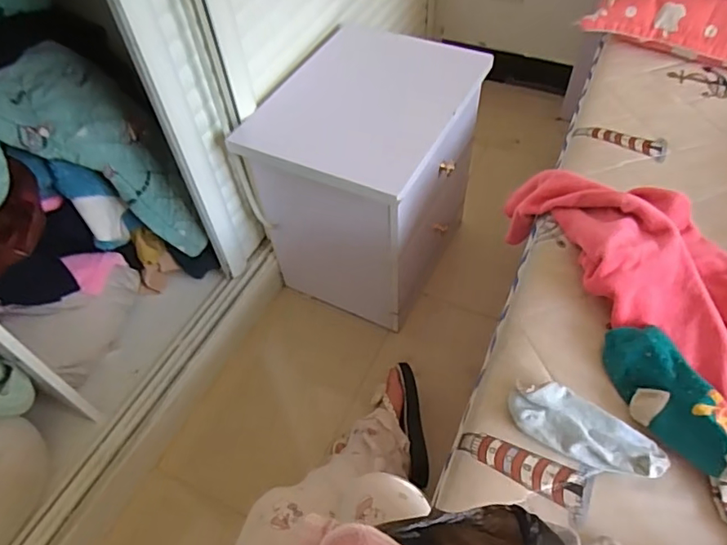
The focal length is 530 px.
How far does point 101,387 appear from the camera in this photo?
0.997m

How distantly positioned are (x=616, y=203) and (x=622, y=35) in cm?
50.7

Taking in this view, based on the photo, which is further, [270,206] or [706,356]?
[270,206]

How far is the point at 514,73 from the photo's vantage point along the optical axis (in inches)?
65.74

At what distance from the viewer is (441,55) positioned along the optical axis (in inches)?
41.13

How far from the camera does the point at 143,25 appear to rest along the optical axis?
736mm

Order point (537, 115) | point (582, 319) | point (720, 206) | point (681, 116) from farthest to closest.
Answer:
point (537, 115) > point (681, 116) > point (720, 206) > point (582, 319)

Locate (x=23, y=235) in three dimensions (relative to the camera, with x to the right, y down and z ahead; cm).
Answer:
(-53.8, -5.9, 83.1)

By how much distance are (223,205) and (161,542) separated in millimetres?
1107

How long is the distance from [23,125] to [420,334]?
0.843 m

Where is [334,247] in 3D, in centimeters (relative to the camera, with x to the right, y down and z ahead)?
(-6.1, -5.3, 110.8)

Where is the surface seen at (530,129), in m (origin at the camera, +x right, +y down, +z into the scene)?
(0.496, -0.426, 1.561)

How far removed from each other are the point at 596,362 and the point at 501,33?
128.3 cm

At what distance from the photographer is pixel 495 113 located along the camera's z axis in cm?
162.1

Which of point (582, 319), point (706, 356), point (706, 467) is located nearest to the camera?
point (706, 467)

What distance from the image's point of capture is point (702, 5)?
0.960 metres

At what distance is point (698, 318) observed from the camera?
647 millimetres

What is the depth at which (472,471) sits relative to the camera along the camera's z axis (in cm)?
57.1

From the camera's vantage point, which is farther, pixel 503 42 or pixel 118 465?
pixel 503 42

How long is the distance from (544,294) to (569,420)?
0.638 feet

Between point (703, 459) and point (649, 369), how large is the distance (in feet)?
0.340

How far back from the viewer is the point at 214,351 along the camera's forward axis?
1101 mm
